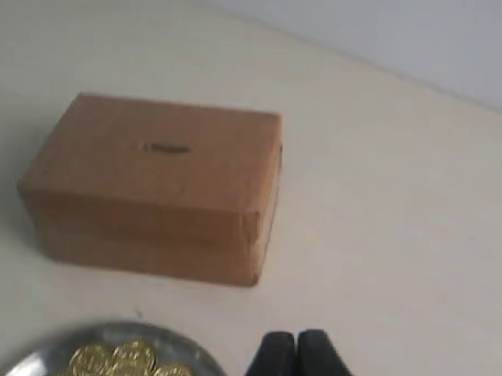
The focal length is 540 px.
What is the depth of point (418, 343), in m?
0.46
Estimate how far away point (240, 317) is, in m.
0.47
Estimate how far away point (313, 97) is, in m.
0.69
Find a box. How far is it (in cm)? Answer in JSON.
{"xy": [137, 185], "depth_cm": 43.3}
